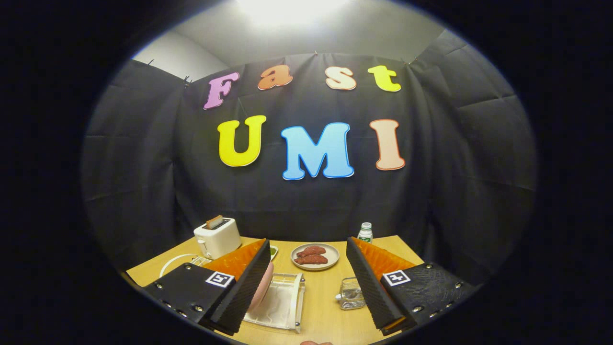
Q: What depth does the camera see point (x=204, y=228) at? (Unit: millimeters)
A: approx. 491 millimeters
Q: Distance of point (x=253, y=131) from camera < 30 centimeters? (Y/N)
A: N
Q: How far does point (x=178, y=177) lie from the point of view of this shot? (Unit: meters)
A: approx. 0.748 meters
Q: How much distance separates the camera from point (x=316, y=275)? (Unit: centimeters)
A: approx. 43.1 centimeters
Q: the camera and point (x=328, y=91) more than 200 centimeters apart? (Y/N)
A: N
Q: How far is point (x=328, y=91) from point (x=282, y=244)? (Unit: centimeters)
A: approx. 91.6 centimeters
